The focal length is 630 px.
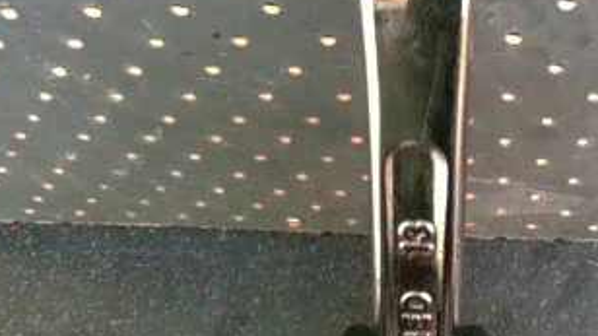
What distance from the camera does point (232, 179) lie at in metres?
0.261

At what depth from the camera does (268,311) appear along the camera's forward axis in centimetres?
28.3

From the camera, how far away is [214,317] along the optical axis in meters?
0.289

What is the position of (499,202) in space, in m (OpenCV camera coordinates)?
(0.080, 0.014, 0.243)

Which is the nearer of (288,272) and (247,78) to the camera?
(247,78)

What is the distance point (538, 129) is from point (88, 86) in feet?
0.487

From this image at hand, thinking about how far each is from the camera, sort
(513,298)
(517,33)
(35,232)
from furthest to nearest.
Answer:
1. (35,232)
2. (513,298)
3. (517,33)

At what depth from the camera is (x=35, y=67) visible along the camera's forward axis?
0.213 meters

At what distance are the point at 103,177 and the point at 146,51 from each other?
0.315 ft

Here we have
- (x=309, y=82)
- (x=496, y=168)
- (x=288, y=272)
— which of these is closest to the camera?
(x=309, y=82)

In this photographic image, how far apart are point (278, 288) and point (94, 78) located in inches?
4.88

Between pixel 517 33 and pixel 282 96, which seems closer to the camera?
pixel 517 33

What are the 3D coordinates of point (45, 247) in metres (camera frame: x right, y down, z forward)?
(-0.119, 0.038, 0.327)

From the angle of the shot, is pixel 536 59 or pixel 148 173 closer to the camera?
pixel 536 59

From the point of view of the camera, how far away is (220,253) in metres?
0.302

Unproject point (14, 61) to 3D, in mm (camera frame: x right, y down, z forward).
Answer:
(-88, -34, 213)

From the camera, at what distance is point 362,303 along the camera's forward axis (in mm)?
274

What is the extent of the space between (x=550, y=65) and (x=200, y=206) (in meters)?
0.171

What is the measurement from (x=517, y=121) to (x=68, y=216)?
0.724 ft

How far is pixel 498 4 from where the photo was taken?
0.501 ft

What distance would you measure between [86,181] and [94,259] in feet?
0.165

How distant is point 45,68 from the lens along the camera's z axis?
21.3 centimetres

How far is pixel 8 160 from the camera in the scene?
0.276 meters
